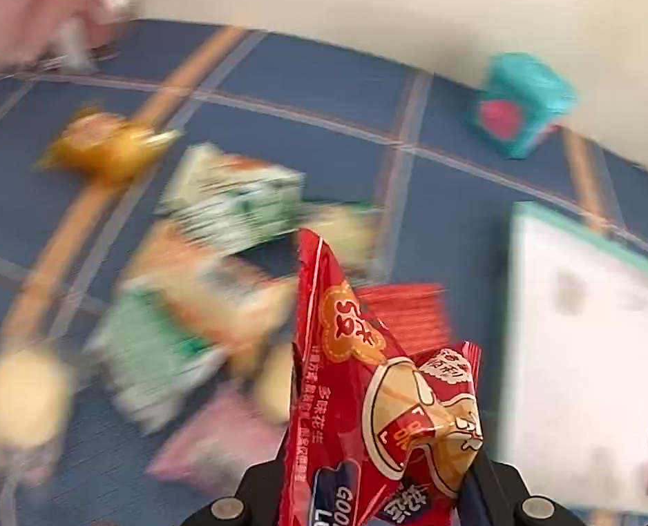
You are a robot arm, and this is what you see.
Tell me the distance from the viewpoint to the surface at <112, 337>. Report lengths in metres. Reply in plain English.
Depth: 0.214 metres.
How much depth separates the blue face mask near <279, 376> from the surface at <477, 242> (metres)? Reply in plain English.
I'd need a view that shows the blue face mask, and this one doesn't.
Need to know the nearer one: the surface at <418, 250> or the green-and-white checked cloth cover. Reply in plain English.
I can't tell, because I don't see any green-and-white checked cloth cover.
